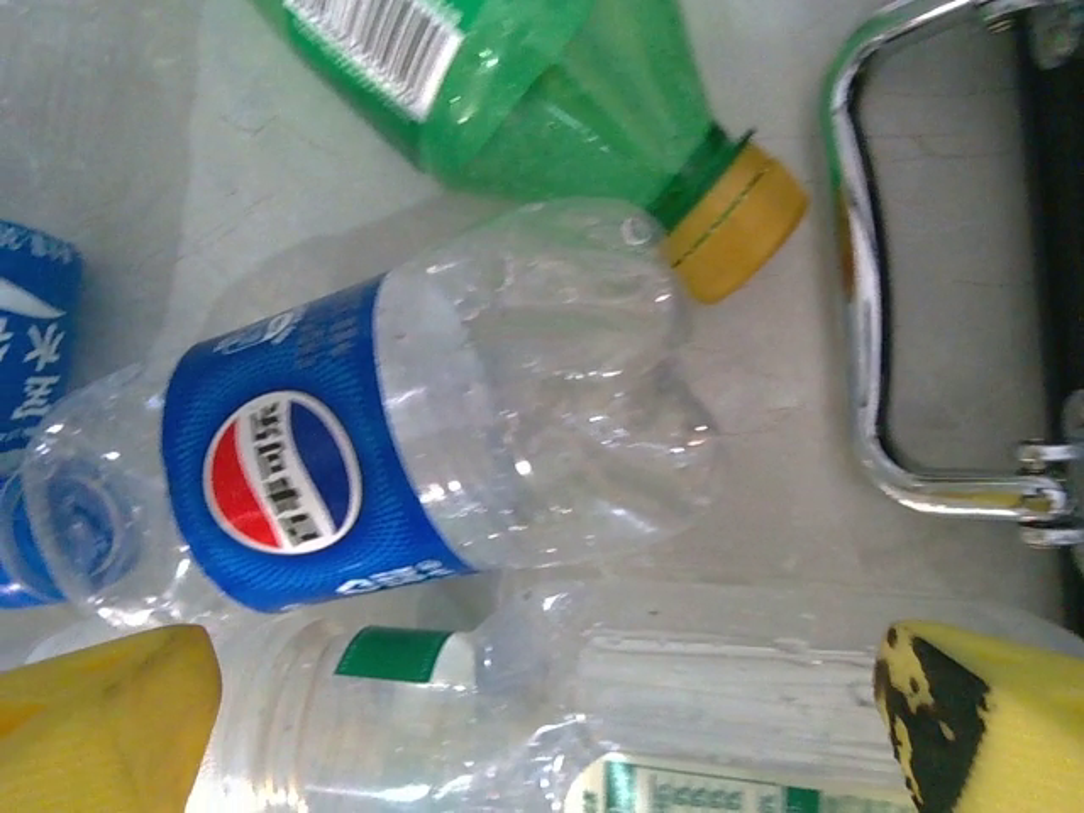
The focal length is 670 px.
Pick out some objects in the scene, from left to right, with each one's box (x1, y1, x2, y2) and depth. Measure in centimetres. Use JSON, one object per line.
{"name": "clear plastic bottle", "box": [0, 202, 718, 627], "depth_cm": 9.3}
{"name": "green plastic bottle", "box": [256, 0, 806, 301], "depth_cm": 11.2}
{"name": "metal handle", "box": [821, 0, 1072, 527], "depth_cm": 11.9}

